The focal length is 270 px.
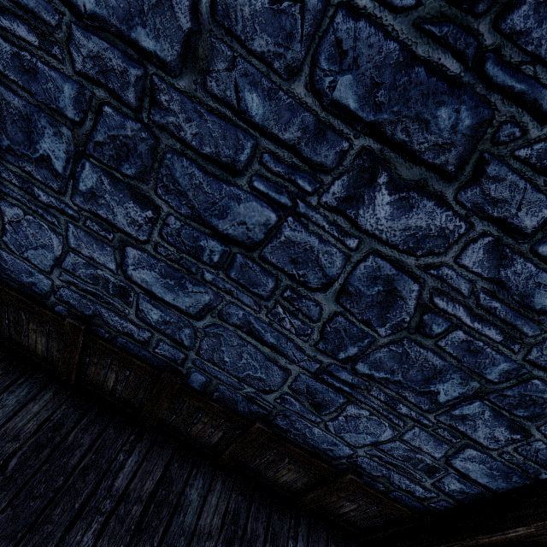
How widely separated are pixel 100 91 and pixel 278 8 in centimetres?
98

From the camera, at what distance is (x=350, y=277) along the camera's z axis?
5.41 feet

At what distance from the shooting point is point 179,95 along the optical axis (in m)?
1.36

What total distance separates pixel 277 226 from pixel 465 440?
7.24 feet

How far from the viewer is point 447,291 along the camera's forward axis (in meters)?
1.56

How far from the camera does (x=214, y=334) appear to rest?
213 cm

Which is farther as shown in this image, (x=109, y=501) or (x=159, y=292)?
(x=109, y=501)

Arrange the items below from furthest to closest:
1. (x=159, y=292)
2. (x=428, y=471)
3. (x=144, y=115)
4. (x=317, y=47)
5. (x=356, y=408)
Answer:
(x=428, y=471)
(x=356, y=408)
(x=159, y=292)
(x=144, y=115)
(x=317, y=47)

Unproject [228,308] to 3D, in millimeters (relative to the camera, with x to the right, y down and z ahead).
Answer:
(-324, 256, 1976)

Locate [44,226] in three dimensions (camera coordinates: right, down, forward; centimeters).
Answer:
(-165, -33, 197)

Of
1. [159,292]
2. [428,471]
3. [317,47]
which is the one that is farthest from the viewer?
[428,471]

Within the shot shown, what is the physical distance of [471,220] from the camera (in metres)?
1.36

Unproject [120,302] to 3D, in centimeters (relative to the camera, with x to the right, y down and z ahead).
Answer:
(-122, 23, 218)

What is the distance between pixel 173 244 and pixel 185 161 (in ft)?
1.79

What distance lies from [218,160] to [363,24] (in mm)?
853

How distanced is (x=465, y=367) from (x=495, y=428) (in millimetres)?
665

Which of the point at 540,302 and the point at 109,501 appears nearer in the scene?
the point at 540,302

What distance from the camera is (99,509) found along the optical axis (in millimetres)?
2393

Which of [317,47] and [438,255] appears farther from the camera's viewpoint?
[438,255]

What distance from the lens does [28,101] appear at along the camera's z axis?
1.54 metres

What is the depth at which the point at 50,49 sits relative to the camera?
1384 mm

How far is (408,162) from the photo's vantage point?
1293 millimetres

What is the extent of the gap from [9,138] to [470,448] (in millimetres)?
3884
